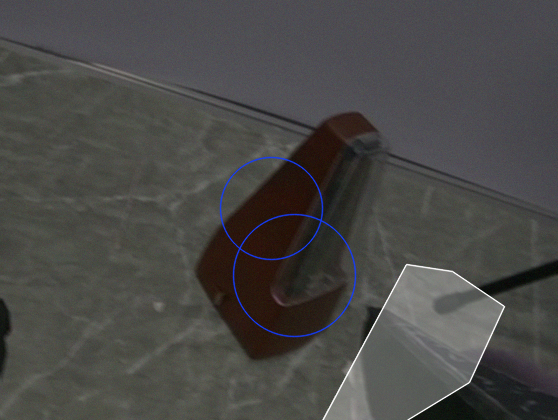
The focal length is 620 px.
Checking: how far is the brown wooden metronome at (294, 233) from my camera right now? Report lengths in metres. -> 0.458 m
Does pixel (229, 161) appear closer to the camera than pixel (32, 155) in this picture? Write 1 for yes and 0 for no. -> 0
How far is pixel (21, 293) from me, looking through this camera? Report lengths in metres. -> 0.471 m
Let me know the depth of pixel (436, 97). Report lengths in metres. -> 0.747 m
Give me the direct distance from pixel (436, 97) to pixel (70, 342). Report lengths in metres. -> 0.500 m
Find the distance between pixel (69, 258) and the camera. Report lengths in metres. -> 0.510 m
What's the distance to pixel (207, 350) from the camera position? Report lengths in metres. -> 0.506 m
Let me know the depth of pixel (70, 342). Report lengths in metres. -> 0.461 m
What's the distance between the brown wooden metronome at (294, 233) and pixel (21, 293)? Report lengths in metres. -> 0.220 m
